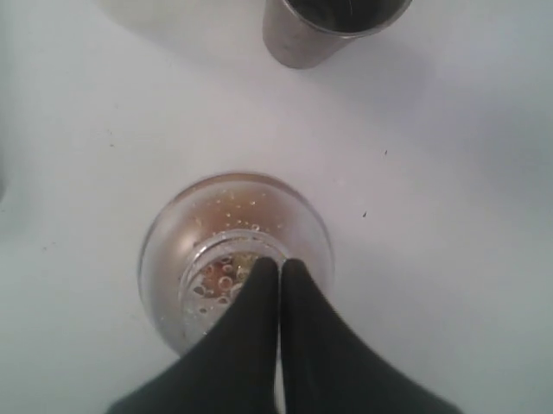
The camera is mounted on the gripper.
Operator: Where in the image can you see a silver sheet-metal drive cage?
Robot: Not in the image.
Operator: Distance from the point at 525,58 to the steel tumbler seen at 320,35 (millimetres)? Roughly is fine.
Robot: 256
